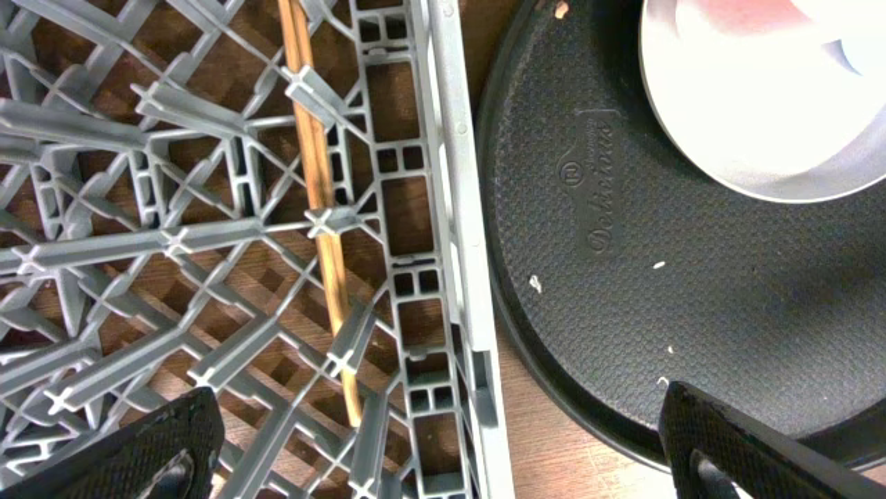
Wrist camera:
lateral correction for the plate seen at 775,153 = Right: 19.7 cm
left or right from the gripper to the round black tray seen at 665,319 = Right
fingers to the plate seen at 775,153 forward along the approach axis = 19.2 cm
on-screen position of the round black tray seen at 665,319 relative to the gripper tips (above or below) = Above
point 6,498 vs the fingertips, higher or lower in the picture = Lower
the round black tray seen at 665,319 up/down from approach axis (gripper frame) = Down: 8.6 cm
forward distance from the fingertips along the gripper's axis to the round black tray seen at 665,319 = 15.7 cm
